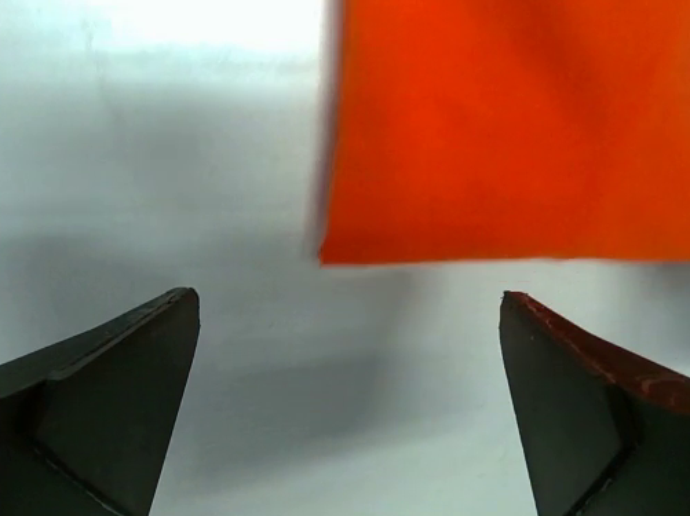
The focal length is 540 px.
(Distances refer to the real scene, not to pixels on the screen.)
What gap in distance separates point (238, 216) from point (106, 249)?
40mm

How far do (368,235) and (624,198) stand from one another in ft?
0.351

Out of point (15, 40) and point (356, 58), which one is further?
point (356, 58)

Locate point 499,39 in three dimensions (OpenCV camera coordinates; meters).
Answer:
(0.051, -0.072, 0.173)

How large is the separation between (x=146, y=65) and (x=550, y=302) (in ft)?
0.549

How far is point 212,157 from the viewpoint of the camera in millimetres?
162

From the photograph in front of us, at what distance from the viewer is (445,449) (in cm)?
22.2

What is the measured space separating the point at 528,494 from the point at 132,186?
0.211 m

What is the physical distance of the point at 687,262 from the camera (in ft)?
0.751

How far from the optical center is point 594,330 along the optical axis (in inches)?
8.88

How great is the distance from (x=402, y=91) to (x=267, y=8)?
0.157ft

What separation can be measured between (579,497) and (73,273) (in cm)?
14.3

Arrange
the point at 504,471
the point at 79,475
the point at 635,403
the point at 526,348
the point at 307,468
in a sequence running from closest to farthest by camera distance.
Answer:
1. the point at 635,403
2. the point at 79,475
3. the point at 526,348
4. the point at 307,468
5. the point at 504,471

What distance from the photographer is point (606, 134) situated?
0.196m

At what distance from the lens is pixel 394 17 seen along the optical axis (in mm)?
163

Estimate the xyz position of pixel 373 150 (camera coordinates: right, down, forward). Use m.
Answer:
(0.009, -0.035, 0.175)

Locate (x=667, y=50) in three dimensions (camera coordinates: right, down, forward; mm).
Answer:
(120, -78, 193)

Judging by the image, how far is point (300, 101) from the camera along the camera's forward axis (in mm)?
164

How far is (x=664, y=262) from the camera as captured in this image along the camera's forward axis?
22.5 cm

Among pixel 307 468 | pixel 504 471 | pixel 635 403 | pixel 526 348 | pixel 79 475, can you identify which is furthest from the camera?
pixel 504 471

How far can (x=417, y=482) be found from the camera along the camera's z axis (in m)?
0.223

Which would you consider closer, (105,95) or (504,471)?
(105,95)

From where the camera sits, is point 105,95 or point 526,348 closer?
point 526,348
